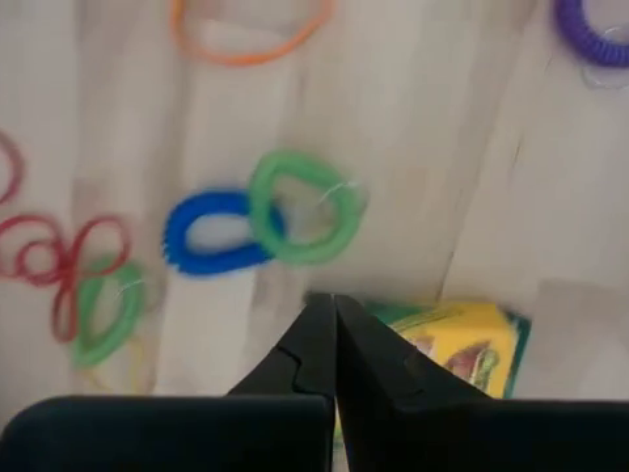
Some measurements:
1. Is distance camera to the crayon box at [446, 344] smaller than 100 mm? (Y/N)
N
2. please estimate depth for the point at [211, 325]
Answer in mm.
The depth is 220 mm.
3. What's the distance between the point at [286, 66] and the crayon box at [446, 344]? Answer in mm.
142 mm
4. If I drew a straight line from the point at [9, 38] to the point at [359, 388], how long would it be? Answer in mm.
About 203 mm.
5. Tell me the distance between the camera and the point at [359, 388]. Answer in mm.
Around 74 mm.
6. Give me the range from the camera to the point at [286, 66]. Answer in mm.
181 mm or so.
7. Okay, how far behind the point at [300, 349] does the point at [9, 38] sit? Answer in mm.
101 mm, approximately.
